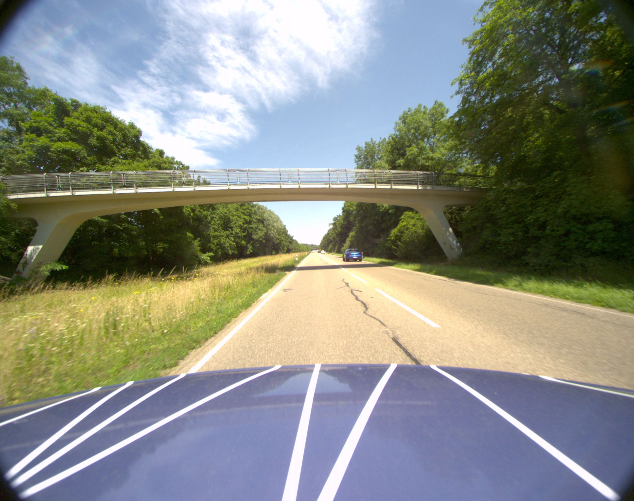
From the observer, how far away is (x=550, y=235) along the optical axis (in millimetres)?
10100

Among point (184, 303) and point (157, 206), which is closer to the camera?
point (184, 303)

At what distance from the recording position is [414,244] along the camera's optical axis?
74.8 ft

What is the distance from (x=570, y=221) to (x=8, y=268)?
105ft

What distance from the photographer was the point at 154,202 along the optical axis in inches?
579

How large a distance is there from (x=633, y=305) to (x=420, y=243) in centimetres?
1785

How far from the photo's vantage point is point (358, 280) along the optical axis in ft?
38.9

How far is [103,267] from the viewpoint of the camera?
68.2 feet

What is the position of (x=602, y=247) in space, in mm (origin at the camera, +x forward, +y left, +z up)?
(8545, -10955, 95)

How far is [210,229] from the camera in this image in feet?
125

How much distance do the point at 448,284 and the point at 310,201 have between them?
1140 cm

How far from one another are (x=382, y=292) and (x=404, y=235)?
654 inches

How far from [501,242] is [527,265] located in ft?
5.94

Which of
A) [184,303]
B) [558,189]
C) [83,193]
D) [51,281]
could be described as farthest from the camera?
[51,281]

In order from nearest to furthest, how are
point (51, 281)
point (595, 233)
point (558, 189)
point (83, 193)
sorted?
point (595, 233), point (558, 189), point (83, 193), point (51, 281)

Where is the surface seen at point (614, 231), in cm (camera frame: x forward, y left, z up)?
(883, -1178, 75)

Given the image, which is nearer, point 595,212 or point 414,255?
point 595,212

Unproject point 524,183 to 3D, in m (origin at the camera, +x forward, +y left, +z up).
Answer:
(12.61, -11.69, 3.74)

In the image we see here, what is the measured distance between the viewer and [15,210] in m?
11.9

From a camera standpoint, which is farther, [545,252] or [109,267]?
[109,267]

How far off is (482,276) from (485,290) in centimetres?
361

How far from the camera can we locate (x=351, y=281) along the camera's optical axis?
11361mm

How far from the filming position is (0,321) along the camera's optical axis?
7111mm
